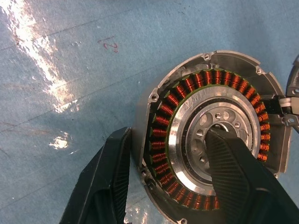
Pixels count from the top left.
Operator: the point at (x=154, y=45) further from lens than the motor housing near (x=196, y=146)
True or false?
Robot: true
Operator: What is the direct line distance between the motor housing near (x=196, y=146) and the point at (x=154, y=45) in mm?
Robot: 74 mm
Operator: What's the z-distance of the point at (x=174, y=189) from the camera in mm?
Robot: 101 mm
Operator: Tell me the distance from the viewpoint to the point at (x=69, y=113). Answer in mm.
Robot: 108 mm
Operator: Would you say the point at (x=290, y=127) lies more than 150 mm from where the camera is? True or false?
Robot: false
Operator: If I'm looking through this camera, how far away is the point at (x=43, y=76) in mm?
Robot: 104 mm
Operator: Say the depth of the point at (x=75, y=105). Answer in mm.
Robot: 110 mm
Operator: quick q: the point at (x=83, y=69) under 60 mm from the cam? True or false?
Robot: false
